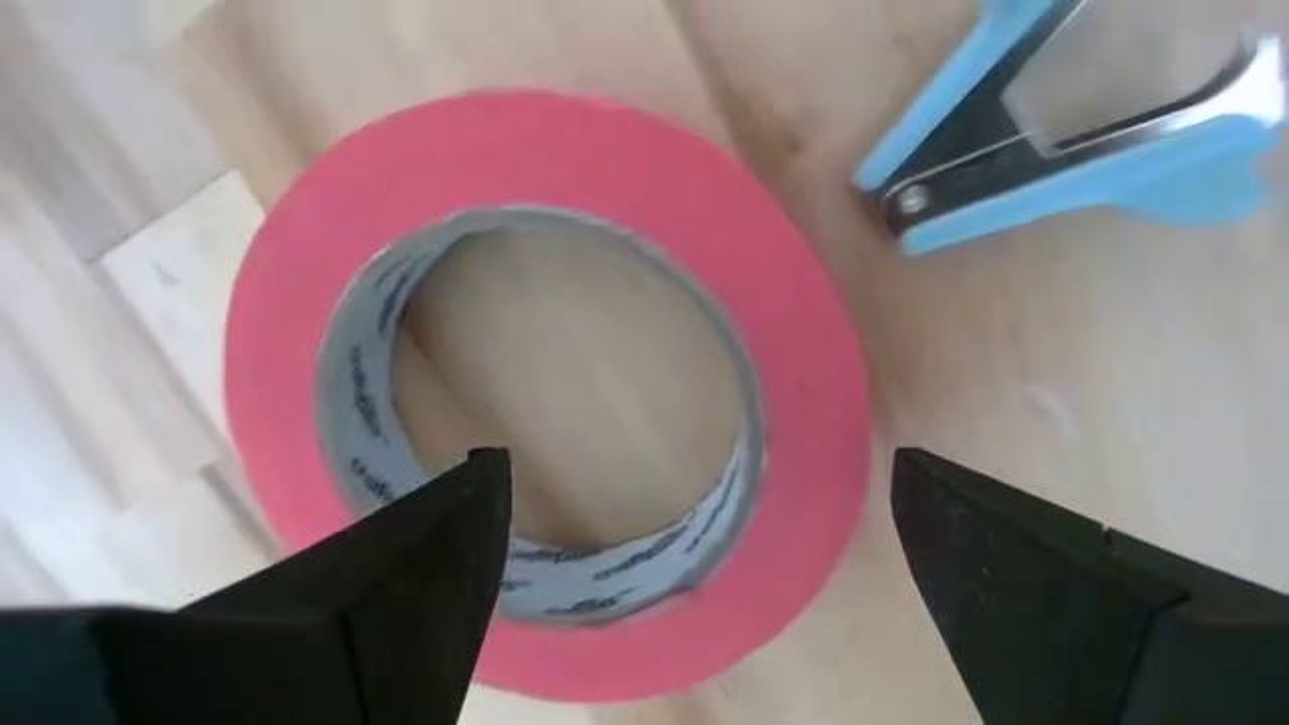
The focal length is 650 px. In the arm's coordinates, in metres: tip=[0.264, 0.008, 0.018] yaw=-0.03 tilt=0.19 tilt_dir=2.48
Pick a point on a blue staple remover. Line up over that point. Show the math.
Blue staple remover: pixel (1088, 141)
Where the gripper would land: (720, 419)
Error right in the image ≈ 0.057 m
Error up in the image ≈ 0.055 m
Image right, in the arm's axes = (cos(yaw), sin(yaw)) = (cos(-0.03), sin(-0.03)) = (1.000, -0.030)
Image up, in the arm's axes = (-sin(yaw), cos(yaw)) = (0.030, 1.000)
Move = error right × image right + error up × image up = 0.057 × (1.000, -0.030) + 0.055 × (0.030, 1.000) = (0.059, 0.053) m
Goal = tip + move = (0.264, 0.008) + (0.059, 0.053) = (0.323, 0.061) m
Length of the move = √(0.059² + 0.053²) = 0.079 m
Lined up before the move (within 0.02 m)? 0.079 ≥ 0.02, so no
